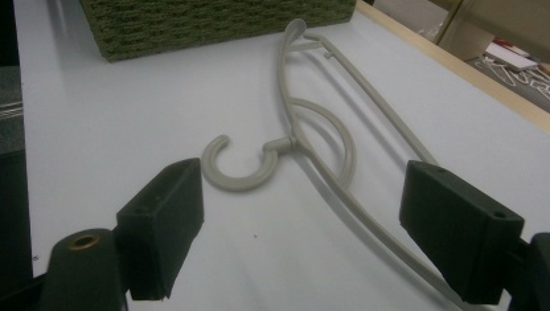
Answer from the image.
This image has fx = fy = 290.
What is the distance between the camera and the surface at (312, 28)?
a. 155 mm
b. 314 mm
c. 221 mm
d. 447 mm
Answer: d
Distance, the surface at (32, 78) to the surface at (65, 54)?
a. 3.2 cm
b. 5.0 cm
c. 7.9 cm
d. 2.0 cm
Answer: b
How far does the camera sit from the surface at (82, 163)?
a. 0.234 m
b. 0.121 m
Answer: a
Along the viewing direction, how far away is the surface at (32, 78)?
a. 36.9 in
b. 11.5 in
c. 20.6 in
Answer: b
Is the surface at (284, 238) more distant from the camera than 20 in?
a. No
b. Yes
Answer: a
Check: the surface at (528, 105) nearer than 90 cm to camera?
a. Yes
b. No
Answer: a
